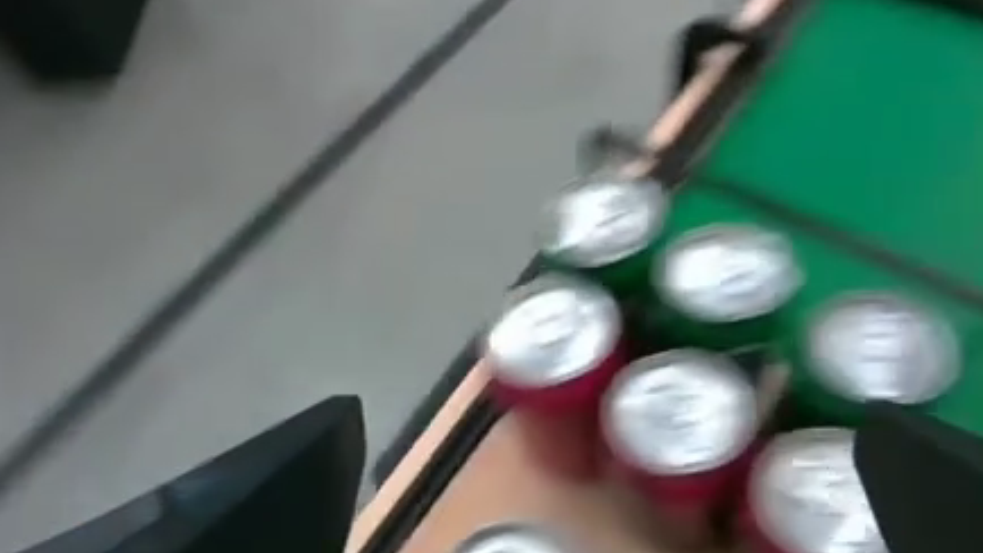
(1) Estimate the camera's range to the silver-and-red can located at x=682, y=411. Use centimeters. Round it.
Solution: The depth is 30 cm.
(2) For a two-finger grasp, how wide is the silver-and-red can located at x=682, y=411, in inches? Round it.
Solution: roughly 2 in
